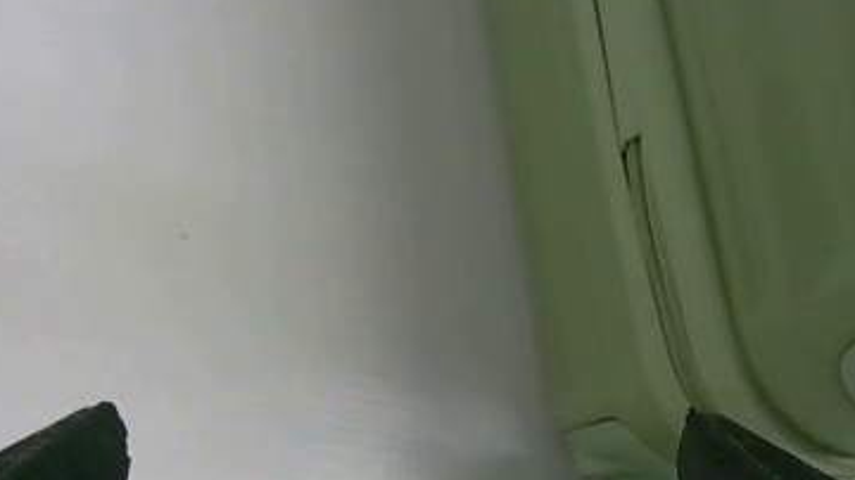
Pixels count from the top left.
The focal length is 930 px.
> Nudging the luggage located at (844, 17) sideways with fingers on its right side in the camera's view: away from the gripper or toward the gripper?
[a] away from the gripper
[b] toward the gripper
b
> If the image were rotated 180 degrees, which side would the luggage be on, right or left?
[a] right
[b] left
b
